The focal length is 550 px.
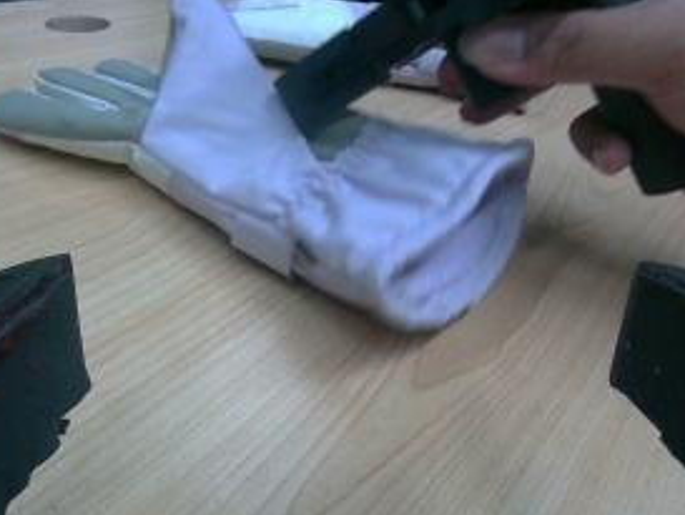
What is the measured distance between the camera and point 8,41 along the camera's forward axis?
1.205ft

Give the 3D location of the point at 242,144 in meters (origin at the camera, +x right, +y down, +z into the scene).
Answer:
(-0.040, -0.044, 0.211)

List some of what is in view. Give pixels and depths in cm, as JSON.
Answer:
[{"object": "gathered cuff", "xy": [442, 227], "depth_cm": 17.5}]

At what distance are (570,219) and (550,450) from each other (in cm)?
13.7

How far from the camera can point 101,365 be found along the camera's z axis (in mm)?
156

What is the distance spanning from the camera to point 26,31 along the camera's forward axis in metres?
0.391

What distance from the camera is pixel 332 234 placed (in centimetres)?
17.4

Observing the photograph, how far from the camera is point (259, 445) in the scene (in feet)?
0.469

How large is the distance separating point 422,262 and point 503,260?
0.047 metres

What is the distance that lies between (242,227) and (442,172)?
7.2cm

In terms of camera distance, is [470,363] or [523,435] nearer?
[523,435]

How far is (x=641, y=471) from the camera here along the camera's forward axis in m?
0.156

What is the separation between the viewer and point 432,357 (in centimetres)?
17.9

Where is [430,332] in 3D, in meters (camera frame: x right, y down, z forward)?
(0.029, 0.026, 0.189)

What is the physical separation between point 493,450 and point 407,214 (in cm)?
7.4

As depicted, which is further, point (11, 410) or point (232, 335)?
point (232, 335)

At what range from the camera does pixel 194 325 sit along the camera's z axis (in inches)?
6.88

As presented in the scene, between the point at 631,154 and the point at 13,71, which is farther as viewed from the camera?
the point at 13,71
